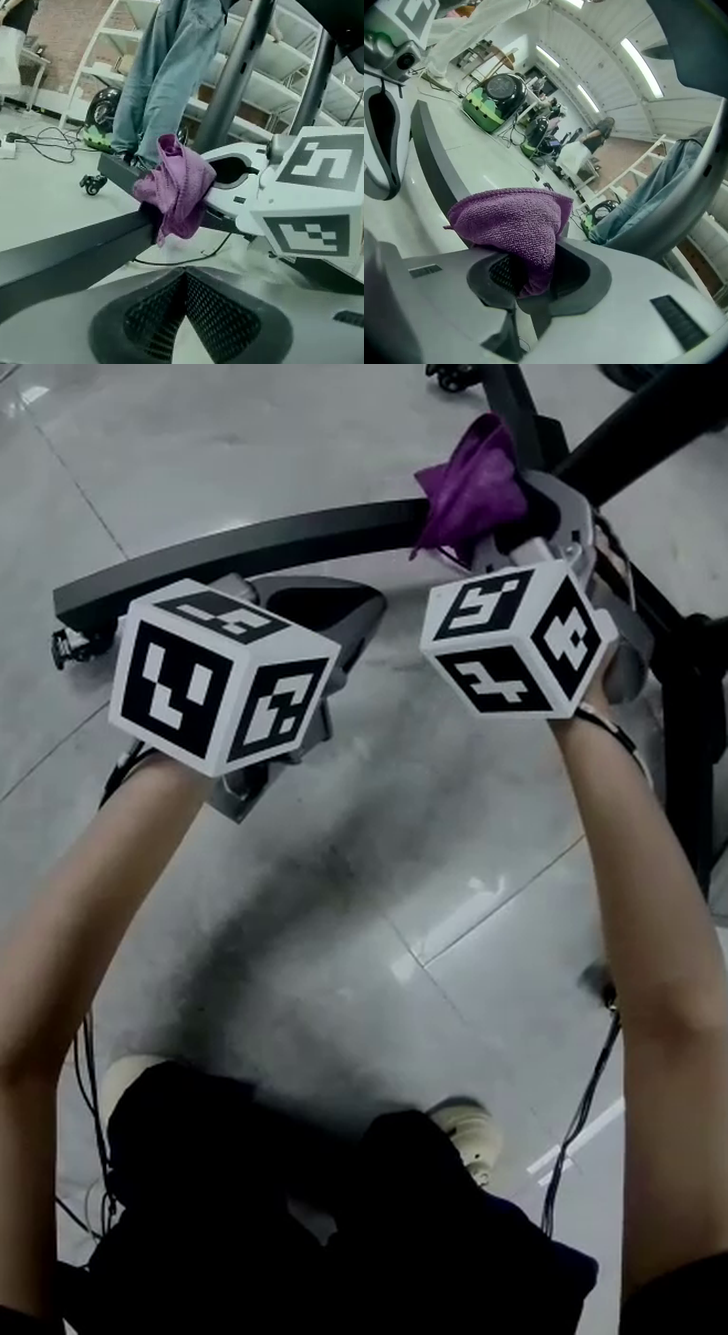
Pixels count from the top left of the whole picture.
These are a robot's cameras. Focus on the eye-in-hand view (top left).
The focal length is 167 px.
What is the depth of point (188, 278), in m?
0.097
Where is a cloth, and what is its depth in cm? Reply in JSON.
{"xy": [176, 185], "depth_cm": 15.4}
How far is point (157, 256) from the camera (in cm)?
31.1
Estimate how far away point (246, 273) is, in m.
0.362
